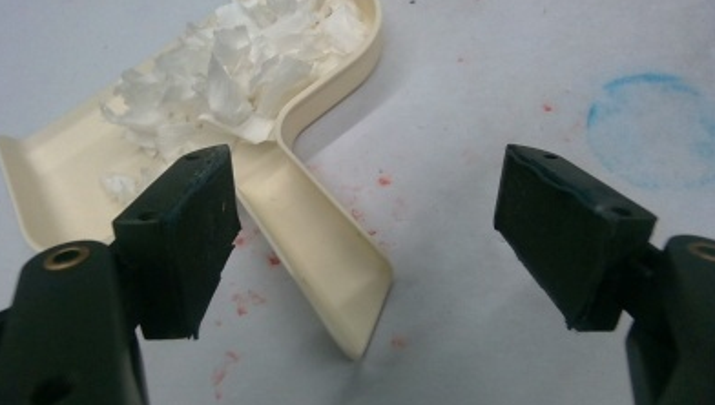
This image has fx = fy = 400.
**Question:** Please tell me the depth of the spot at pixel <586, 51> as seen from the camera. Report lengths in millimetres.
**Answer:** about 162 mm

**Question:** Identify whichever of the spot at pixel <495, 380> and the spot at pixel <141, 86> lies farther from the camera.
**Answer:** the spot at pixel <141, 86>

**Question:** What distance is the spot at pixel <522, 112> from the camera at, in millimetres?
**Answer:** about 156 mm

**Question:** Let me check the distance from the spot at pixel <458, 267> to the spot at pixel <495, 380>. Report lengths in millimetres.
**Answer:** about 36 mm

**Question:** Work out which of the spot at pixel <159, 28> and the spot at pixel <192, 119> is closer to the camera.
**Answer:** the spot at pixel <192, 119>

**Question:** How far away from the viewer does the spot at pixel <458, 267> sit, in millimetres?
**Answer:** about 136 mm

